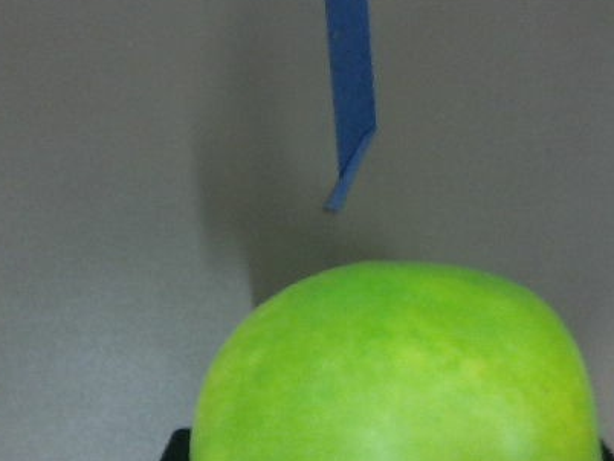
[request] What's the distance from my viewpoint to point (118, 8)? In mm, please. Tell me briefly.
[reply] The z-distance from the camera to point (118, 8) is 162 mm.
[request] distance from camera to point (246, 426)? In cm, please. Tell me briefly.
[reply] The estimated depth of point (246, 426) from the camera is 12.7 cm.
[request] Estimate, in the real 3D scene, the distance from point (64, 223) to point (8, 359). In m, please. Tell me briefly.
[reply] The distance of point (64, 223) from point (8, 359) is about 0.039 m.
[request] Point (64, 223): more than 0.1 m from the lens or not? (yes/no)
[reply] yes
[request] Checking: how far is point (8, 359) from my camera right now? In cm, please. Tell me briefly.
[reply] Relative to the camera, point (8, 359) sits at a depth of 18.3 cm.
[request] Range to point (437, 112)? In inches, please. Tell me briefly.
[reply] Along the camera's viewing axis, point (437, 112) is 6.6 in out.
